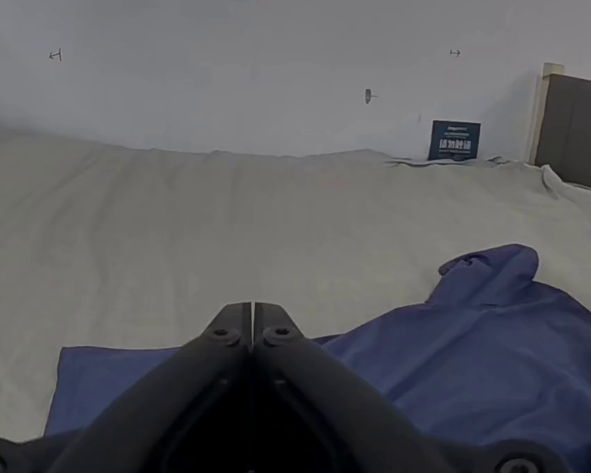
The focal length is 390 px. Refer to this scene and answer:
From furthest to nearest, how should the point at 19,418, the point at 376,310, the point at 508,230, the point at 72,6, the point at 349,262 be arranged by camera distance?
the point at 72,6 → the point at 508,230 → the point at 349,262 → the point at 376,310 → the point at 19,418

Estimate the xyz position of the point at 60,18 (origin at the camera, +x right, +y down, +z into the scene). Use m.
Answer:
(-0.719, -0.635, 0.917)

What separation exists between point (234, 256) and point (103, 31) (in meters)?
0.86

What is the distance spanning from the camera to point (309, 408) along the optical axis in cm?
7.6

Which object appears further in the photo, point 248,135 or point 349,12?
point 248,135

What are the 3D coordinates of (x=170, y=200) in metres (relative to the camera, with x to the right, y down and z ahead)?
(-0.240, -0.065, 0.733)

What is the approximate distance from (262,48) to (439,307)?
0.86 m

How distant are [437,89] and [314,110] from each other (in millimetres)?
395

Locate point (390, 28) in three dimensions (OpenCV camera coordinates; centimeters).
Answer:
(29.3, -58.8, 101.1)

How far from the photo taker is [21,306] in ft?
1.33

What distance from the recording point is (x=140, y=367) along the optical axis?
1.237 feet

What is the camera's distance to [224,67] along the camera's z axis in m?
1.04

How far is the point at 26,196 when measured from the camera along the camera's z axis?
0.65 metres

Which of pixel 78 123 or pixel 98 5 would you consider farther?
pixel 78 123

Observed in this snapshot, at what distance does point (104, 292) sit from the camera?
0.47 meters

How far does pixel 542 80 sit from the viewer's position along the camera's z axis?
105.8cm

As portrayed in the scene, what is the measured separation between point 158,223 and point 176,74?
0.61m

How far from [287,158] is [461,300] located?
0.67 metres

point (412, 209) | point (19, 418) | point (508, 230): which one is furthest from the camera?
point (412, 209)

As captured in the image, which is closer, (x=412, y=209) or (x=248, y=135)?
(x=412, y=209)

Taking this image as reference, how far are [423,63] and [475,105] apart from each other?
23.0 centimetres

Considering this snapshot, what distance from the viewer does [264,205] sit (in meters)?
0.77

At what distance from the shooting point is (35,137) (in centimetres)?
100.1
